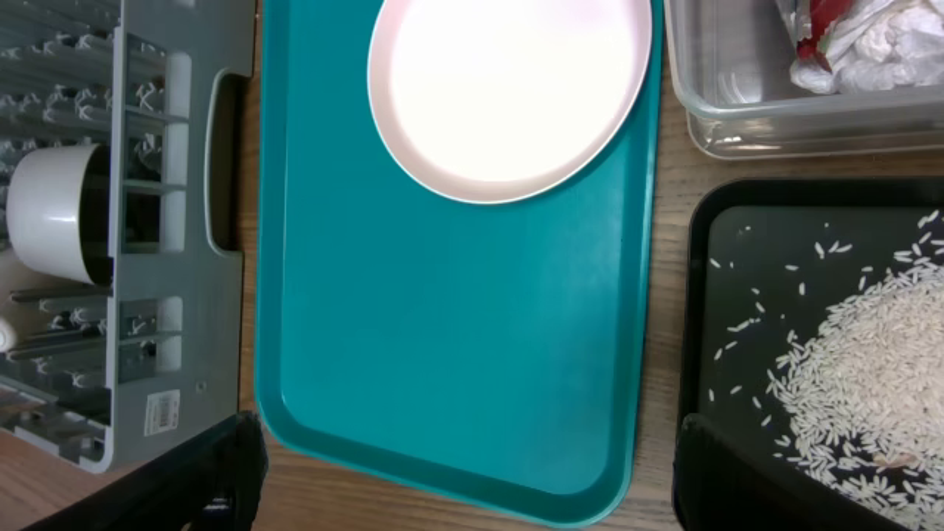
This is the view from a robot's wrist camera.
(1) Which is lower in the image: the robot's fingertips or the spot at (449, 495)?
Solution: In the image, the spot at (449, 495) appears lower than the robot's fingertips.
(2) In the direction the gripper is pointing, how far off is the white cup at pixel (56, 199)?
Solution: 26.2 cm more.
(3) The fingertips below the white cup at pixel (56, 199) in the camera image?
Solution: Yes.
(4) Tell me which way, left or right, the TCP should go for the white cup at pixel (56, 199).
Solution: Left, no doubt.
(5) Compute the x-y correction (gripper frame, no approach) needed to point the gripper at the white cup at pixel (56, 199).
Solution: Move the gripper 30.4 cm left and 3.1 cm down.
